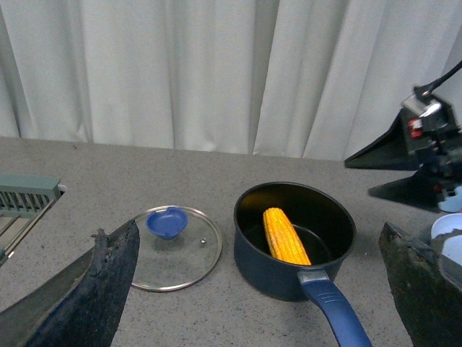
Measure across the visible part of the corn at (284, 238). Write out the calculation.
True size ≈ 4.3 cm
Edge pixels: (269, 246), (295, 233)
Size in pixels = sqrt((295 - 269)^2 + (246 - 233)^2) = 29 px
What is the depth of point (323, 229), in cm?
46.5
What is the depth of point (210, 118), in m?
0.678
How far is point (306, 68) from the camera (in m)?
0.608
